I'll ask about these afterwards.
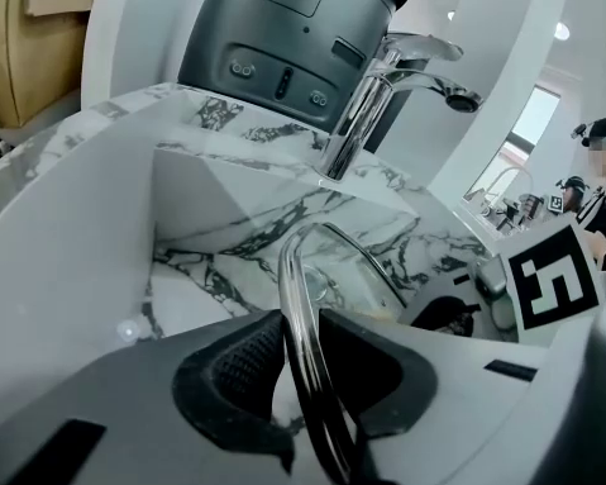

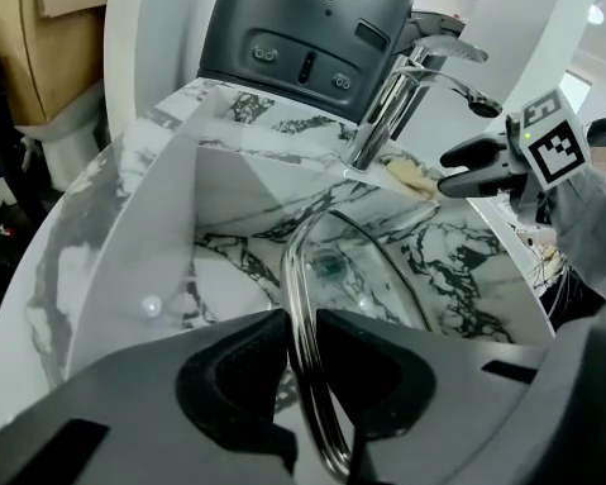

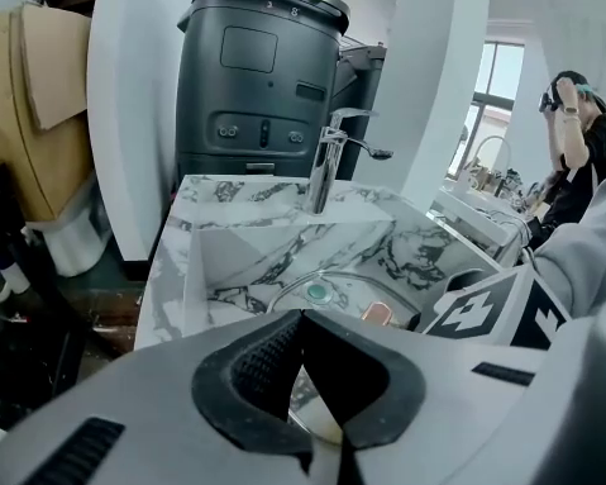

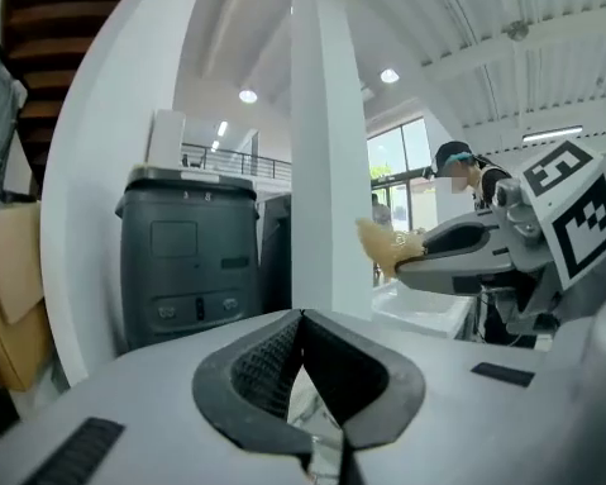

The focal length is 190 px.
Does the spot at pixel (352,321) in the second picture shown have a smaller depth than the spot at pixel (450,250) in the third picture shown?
yes
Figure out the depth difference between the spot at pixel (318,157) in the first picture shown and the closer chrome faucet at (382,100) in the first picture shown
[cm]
6.5 cm
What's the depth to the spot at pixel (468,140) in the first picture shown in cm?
33.8 cm
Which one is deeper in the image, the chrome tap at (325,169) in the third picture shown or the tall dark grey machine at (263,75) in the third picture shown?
the tall dark grey machine
